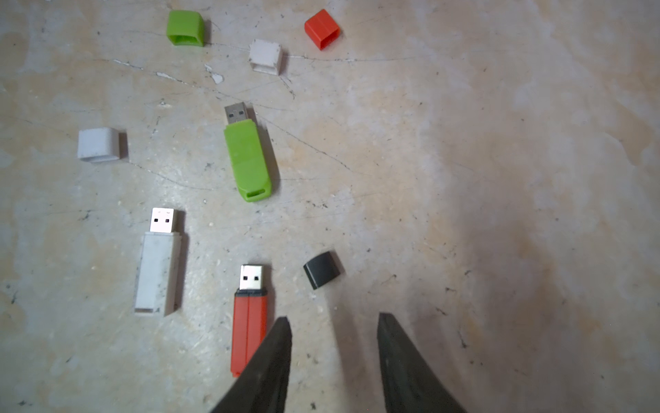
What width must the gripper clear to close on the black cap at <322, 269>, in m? 0.02 m
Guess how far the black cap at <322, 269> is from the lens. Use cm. 13 cm
